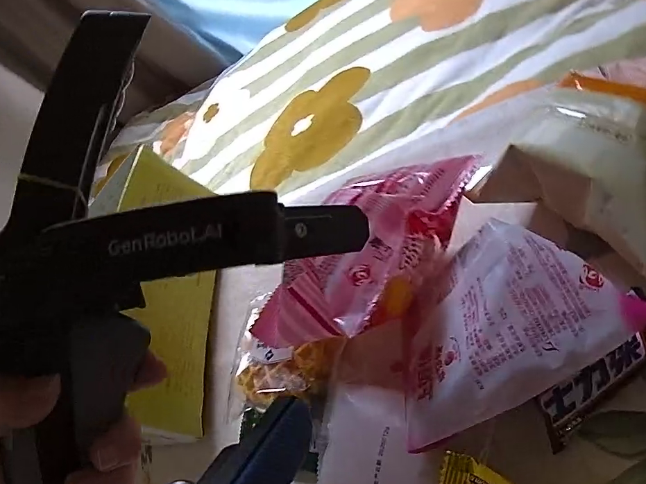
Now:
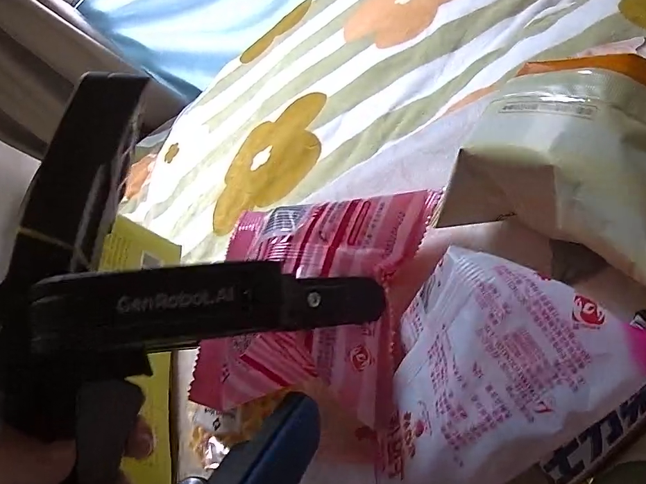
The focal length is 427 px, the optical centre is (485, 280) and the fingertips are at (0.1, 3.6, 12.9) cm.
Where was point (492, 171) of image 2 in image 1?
[534, 166]
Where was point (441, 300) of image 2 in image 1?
[478, 258]
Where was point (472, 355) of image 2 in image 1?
[500, 301]
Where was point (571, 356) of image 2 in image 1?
[575, 308]
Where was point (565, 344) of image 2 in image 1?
[572, 299]
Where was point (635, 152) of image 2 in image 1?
out of view
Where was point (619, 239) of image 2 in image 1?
[633, 243]
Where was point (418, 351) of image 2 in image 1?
[453, 298]
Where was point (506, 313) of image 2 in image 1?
[529, 272]
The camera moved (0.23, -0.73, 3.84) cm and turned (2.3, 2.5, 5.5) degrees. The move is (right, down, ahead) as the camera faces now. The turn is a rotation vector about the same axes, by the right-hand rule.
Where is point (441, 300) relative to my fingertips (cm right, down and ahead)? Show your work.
Same point in image 1: (478, 258)
Lens distortion: small
Corrected for the turn = (478, 258) rotated by (-2.3, -2.5, -5.5) degrees = (458, 277)
Disparity in y = 277 − 300 = -23 px
Pixels from centre = 277 − 280 = -3 px
Depth = (focal length × move down − pixels from centre × move ahead) ÷ disparity = (427 × (-0.73) − (-3) × 3.84) ÷ (-23) = (-311.71 − (-11.52)) ÷ (-23) = -300.19 ÷ (-23) = 13.1 cm
Right of the camera = (x − centre x) × depth ÷ focal length = (441 − 485) × 13.1 ÷ 427 = -1.3 cm
Down from the camera = (y − centre y) × depth ÷ focal length = (300 − 280) × 13.1 ÷ 427 = 0.6 cm
Offset = (right, down, depth) − fingertips = (-1.3, 0.6, 13.1) − (0.1, 3.6, 12.9) = (-1.4, -3.0, 0.2) cm
Between the fingers? no
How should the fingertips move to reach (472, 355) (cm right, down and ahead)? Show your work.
Same point in image 1: (500, 301)
Lens distortion: small
Corrected for the turn = (500, 301) rotated by (-2.3, -2.5, -5.5) degrees = (484, 318)
Disparity in y = 318 − 355 = -37 px
Pixels from centre = 318 − 280 = 38 px
Depth = (focal length × move down − pixels from centre × move ahead) ÷ disparity = (427 × (-0.73) − 38 × 3.84) ÷ (-37) = (-311.71 − 145.92) ÷ (-37) = -457.63 ÷ (-37) = 12.4 cm
Right of the camera = (x − centre x) × depth ÷ focal length = (472 − 485) × 12.4 ÷ 427 = -0.4 cm
Down from the camera = (y − centre y) × depth ÷ focal length = (355 − 280) × 12.4 ÷ 427 = 2.2 cm
Offset = (right, down, depth) − fingertips = (-0.4, 2.2, 12.4) − (0.1, 3.6, 12.9) = (-0.5, -1.4, -0.5) cm
Between the fingers? maybe
